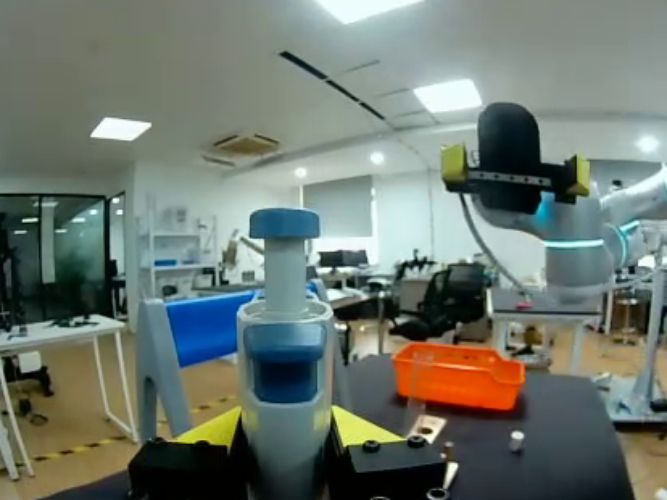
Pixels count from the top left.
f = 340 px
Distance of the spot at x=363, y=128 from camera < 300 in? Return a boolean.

True

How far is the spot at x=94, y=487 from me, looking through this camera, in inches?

Approximately 11.6 in.

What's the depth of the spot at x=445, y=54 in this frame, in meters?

Close to 2.353 m.

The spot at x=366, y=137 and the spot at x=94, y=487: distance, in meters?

About 4.492 m.

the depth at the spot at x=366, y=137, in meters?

Its depth is about 4.338 m.

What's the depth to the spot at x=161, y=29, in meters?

The depth is 1.772 m.

